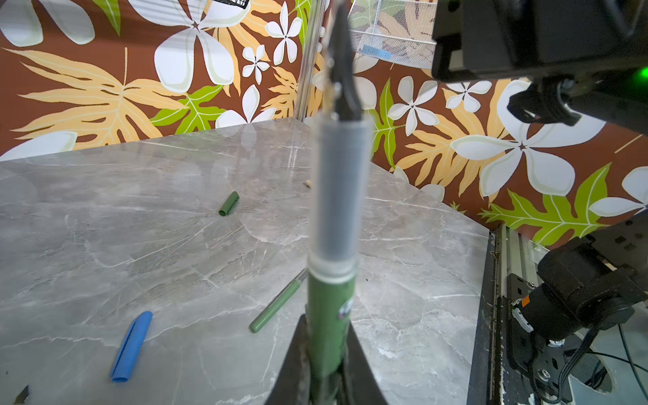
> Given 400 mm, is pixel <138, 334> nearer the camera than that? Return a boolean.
True
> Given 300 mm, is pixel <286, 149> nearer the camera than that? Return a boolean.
False
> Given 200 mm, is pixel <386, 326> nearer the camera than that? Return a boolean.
False
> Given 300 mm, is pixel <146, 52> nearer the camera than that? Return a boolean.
False
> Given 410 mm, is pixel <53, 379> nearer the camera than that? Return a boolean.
True
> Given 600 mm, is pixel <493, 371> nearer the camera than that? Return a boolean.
True
